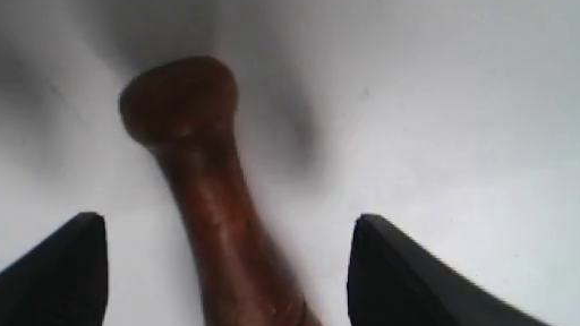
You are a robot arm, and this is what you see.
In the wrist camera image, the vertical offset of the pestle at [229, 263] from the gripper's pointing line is 0.002 m up.
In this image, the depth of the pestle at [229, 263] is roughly 0.124 m.
